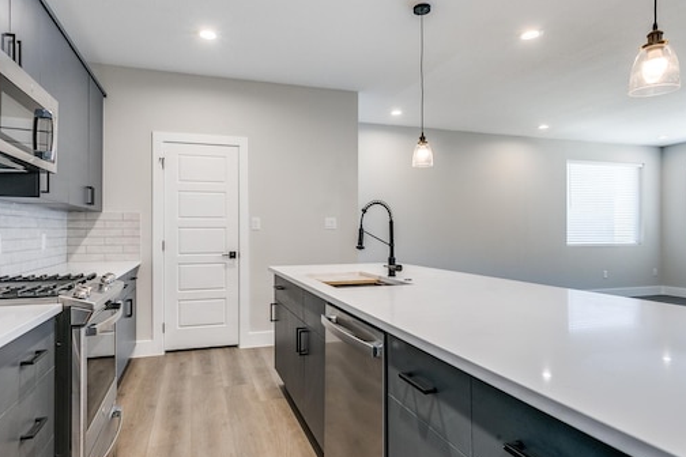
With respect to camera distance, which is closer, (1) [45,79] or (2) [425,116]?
(1) [45,79]

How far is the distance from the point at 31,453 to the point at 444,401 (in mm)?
1287

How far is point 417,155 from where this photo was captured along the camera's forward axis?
10.5ft

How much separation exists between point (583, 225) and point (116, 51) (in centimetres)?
737

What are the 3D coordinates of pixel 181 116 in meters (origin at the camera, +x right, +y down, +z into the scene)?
(-1.53, -1.07, 3.98)

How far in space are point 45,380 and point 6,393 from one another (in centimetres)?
33

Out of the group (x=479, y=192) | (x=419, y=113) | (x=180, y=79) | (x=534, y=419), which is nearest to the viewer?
(x=534, y=419)

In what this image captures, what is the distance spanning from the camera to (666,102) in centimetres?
510

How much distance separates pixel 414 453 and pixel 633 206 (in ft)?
27.6

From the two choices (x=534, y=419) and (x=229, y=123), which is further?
(x=229, y=123)

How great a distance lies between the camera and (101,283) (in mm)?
2047

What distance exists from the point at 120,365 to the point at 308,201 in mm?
2276

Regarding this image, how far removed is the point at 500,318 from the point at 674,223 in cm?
834

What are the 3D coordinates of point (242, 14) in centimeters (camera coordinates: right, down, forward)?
(-70, -150, 294)

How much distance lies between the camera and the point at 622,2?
9.36ft

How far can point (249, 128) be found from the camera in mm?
4207

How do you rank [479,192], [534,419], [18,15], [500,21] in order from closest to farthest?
1. [534,419]
2. [18,15]
3. [500,21]
4. [479,192]

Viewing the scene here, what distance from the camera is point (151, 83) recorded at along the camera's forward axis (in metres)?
3.90

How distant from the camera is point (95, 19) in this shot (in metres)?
2.97

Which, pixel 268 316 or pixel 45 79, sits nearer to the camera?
pixel 45 79

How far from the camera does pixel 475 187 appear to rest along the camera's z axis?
6.76 m

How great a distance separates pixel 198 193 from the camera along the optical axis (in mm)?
4033

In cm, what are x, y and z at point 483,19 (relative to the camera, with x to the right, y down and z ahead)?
(101, -151, 308)
